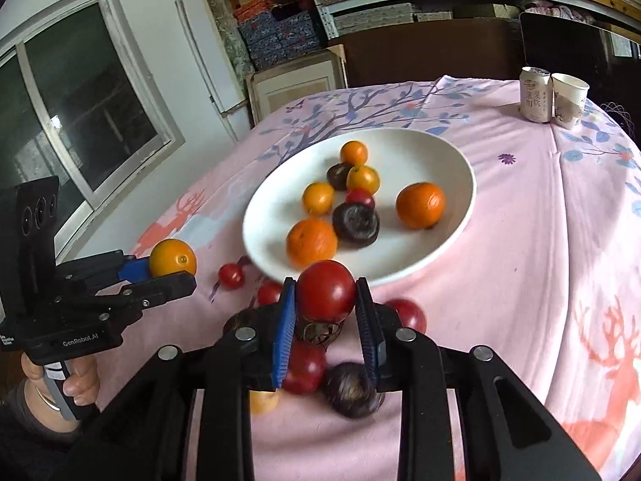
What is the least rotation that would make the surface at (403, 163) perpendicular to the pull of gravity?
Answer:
15°
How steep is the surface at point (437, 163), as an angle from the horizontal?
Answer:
37°
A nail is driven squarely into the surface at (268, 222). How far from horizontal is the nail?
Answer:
50°
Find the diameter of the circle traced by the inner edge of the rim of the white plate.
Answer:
9.7 inches
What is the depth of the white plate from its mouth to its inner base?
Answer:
1.2 inches
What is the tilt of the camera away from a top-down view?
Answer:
46°
